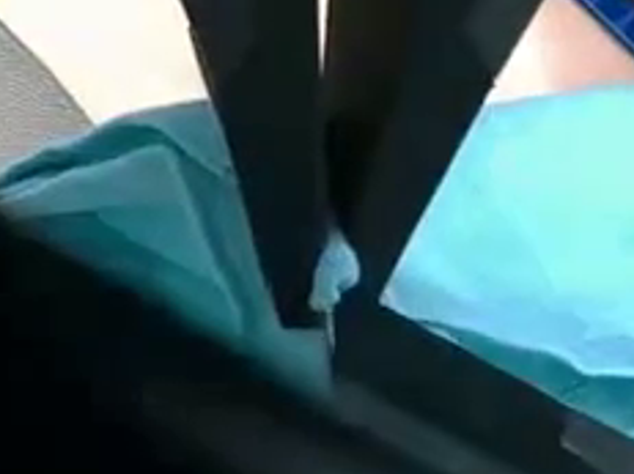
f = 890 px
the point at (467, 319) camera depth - 7.2 in.
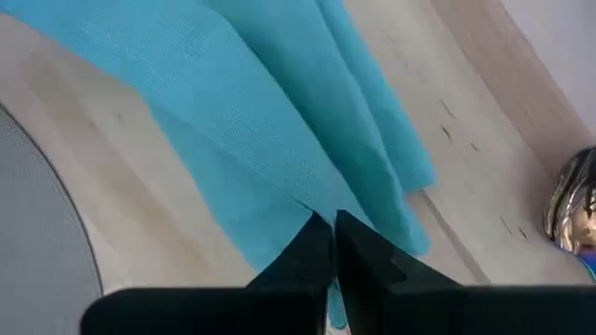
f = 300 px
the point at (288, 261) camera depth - 2.6 in.
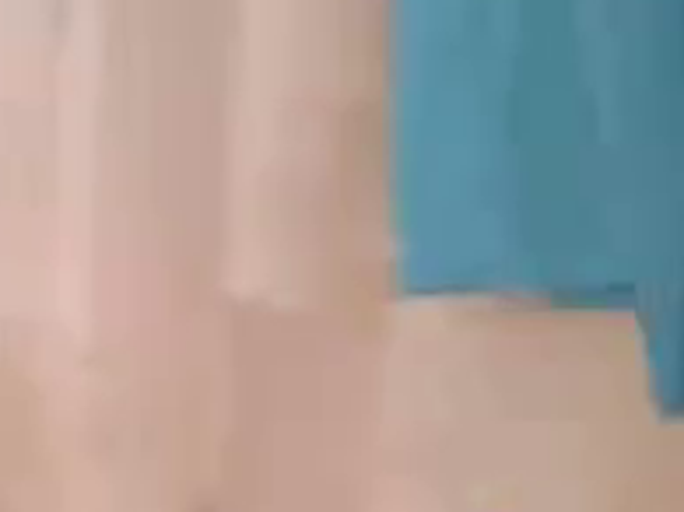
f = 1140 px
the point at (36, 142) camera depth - 10.7 in.
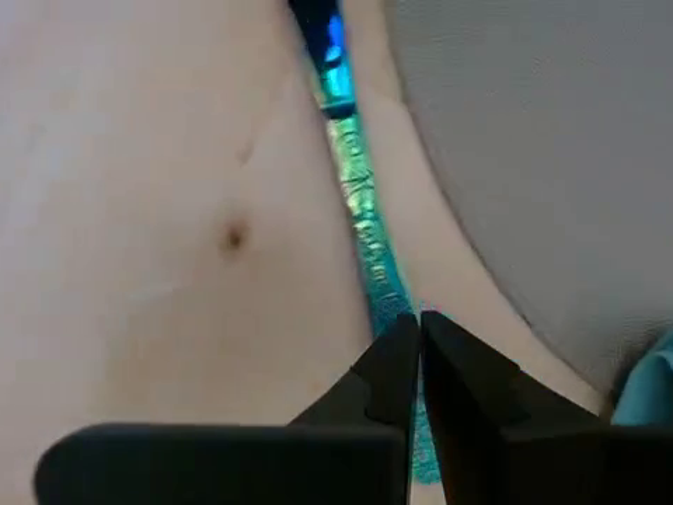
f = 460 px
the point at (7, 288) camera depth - 5.0 in.
